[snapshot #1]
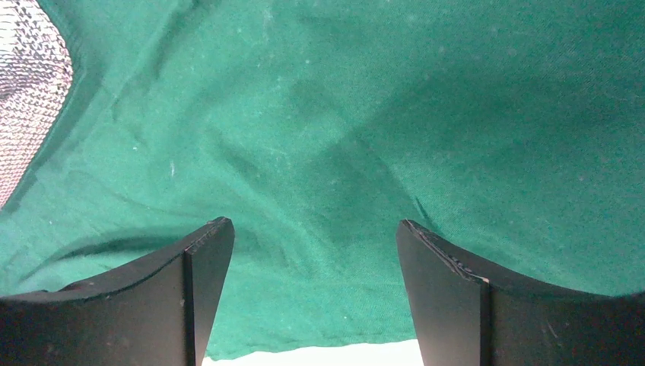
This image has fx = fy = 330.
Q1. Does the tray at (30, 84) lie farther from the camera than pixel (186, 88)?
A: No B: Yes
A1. B

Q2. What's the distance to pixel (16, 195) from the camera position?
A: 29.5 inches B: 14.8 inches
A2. B

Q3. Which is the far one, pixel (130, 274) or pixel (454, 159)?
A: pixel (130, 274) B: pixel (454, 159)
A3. B

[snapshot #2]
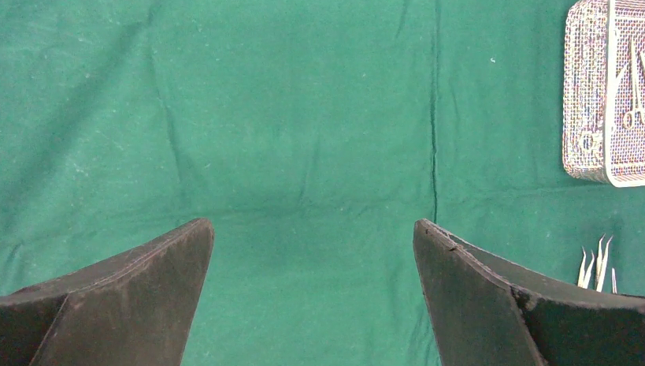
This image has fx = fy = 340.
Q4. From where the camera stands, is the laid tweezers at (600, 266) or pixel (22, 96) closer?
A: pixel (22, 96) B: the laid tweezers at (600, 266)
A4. A

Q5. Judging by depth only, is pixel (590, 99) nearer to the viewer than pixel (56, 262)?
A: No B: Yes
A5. A

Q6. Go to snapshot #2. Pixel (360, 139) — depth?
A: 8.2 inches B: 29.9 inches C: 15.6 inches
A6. C

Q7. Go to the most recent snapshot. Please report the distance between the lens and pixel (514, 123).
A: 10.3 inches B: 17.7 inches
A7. B

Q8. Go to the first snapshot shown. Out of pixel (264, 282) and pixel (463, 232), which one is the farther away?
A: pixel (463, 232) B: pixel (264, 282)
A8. B

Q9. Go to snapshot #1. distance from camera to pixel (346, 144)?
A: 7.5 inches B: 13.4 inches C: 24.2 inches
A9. A

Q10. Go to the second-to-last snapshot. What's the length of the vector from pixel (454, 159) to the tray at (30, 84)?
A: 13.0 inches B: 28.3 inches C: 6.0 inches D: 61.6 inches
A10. A

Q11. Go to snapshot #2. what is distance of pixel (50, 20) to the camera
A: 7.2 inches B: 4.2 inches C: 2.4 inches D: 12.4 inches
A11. D

